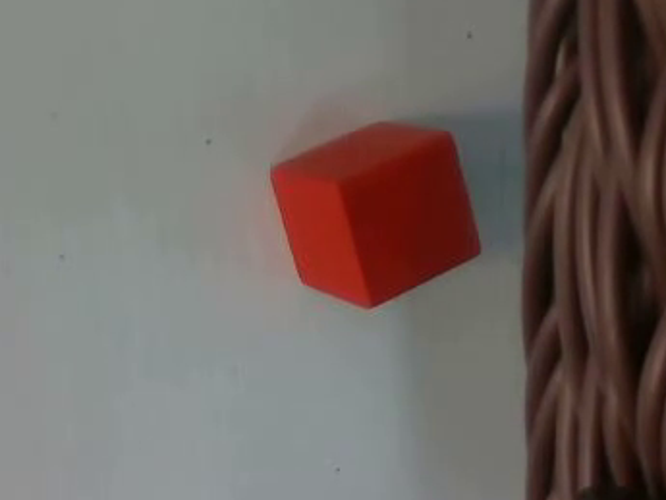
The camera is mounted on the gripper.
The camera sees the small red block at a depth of 24 cm.
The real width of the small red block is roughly 4 cm.
